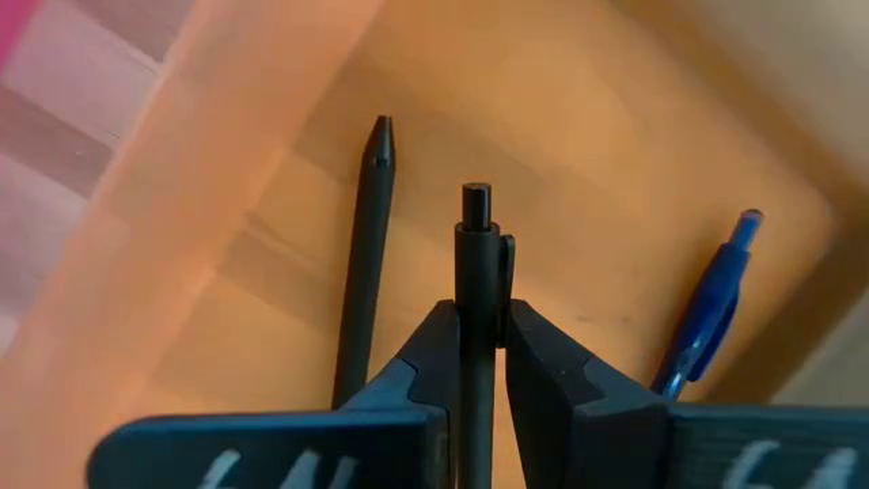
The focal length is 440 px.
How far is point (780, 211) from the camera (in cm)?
14.9
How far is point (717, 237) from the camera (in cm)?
15.0
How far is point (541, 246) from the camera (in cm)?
14.4
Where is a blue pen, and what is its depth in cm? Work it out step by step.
Location: (708, 318)
Opposite edges: (693, 296), (734, 314)
Span in the image = √((734 - 693)² + (314 - 296)²) = 45 px
Real span ≈ 1.5 cm
Distance from the camera = focal length · real span / span in the image = 440 · 1.5 / 45 = 14.7 cm
